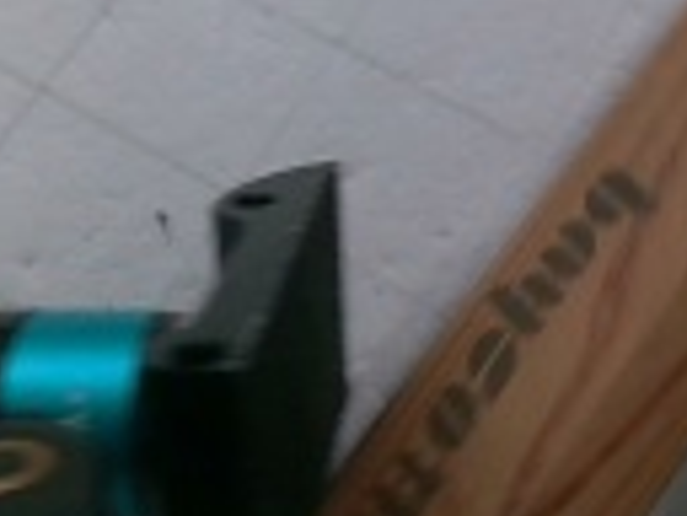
Q: Check whether the distance from the camera to the handle @ (x=609, y=389) is below 4.3 cm.
[A] No
[B] Yes
A: A
Q: Check whether the distance from the camera to point (x=652, y=110) is below 4 cm.
[A] No
[B] Yes
A: A
Q: Check whether the distance from the camera to point (x=560, y=309) is below 10 cm.
[A] Yes
[B] No
A: A
Q: Check whether the distance from the camera to point (x=281, y=131) is below 7 cm.
[A] Yes
[B] No
A: B
Q: Check whether the distance from the camera to point (x=673, y=448) is below 10 cm.
[A] Yes
[B] No
A: A
Q: Check whether the distance from the camera to point (x=228, y=276) is below 10 cm.
[A] Yes
[B] No
A: A
Q: How far is it from point (x=673, y=448) over to the handle @ (x=609, y=389)?
A: 0.8 cm
